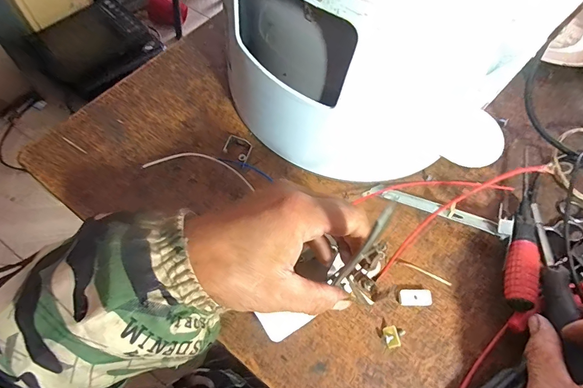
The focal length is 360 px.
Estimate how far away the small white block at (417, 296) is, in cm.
30.1
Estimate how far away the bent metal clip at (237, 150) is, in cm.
34.0
